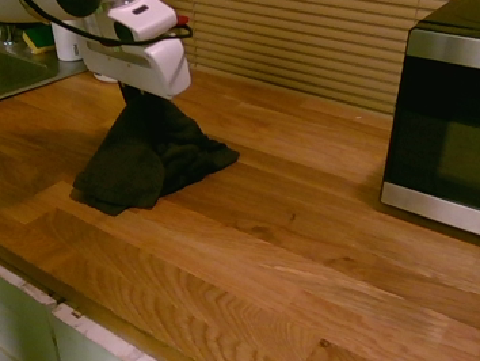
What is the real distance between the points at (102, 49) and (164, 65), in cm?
13.8
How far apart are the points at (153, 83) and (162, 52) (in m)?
0.052
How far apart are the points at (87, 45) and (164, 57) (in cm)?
17.0
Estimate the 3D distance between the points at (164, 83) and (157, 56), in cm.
3.5
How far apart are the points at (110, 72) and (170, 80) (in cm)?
13.5
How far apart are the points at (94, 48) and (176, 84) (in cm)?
16.4
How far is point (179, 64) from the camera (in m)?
0.651
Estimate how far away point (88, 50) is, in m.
0.755
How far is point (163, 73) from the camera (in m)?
0.640
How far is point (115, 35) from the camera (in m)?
0.642
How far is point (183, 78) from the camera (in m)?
0.660
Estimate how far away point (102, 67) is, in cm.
75.2
